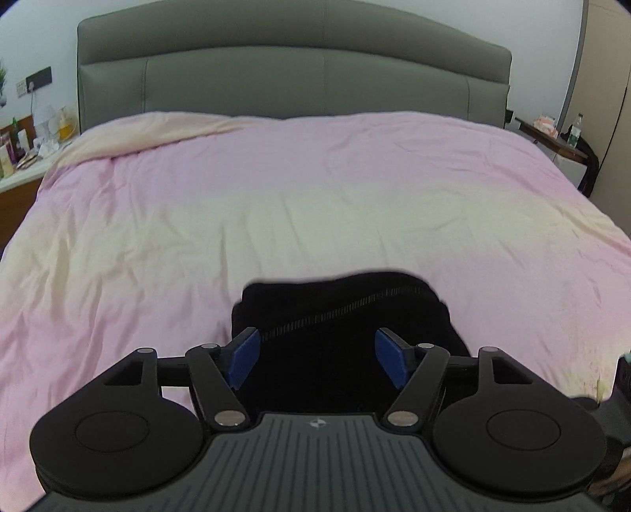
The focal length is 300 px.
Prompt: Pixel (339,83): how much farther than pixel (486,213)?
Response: 366 mm

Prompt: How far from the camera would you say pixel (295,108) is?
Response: 1000 mm

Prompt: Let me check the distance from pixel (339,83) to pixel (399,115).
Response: 286 mm

